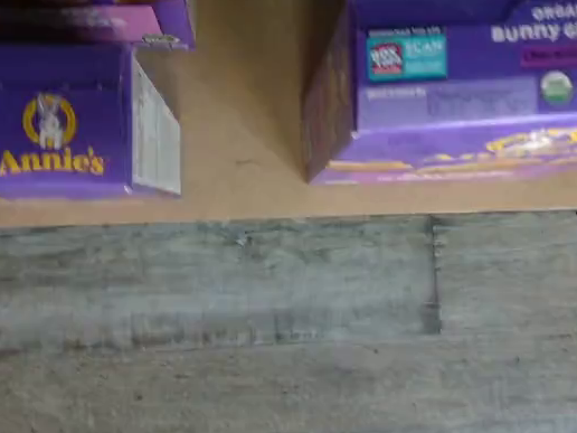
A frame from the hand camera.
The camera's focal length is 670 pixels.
For this image, determine the depth of the spot at pixel (568, 402). Give it in millimeters. Tell me briefly.
Answer:
Around 484 mm.
Is the spot at pixel (149, 8) nearer to the camera than the spot at pixel (83, 236), or the other way round? Tell me briefly.
Answer:
The spot at pixel (149, 8) is nearer the lens.
Could you estimate how much farther the spot at pixel (64, 393) is from the camera than the spot at pixel (102, 153)? Give it in millimeters. Tell me briefly.
Answer:
My estimate is 261 mm.
I'm wondering how far the spot at pixel (83, 236) is from the spot at pixel (64, 393). Give it in millimeters. Tell me briefly.
Answer:
109 mm
Which of the spot at pixel (56, 207) or the spot at pixel (453, 353) is the shorter distance from the camera? Tell me briefly.
Answer:
The spot at pixel (56, 207) is closer to the camera.
